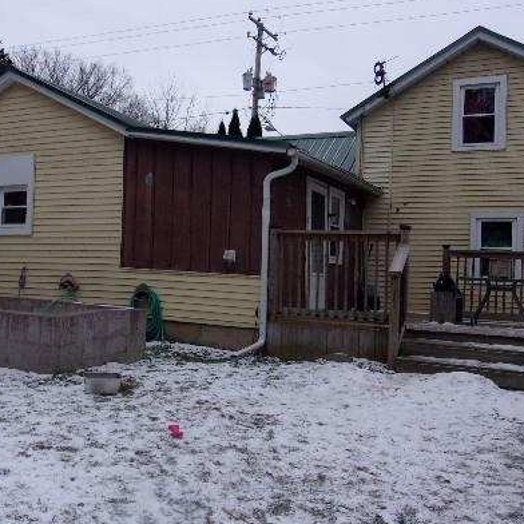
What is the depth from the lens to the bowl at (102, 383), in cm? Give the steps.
Edges: (83, 383), (121, 383)
Actual size across the view ≈ 35.6 cm
Apparent size = 121 - 83 = 38 px
Focal length ≈ 670 px
Distance from the camera = focal length * actual size / apparent size = 670 * 35.6 / 38 = 627.7 cm
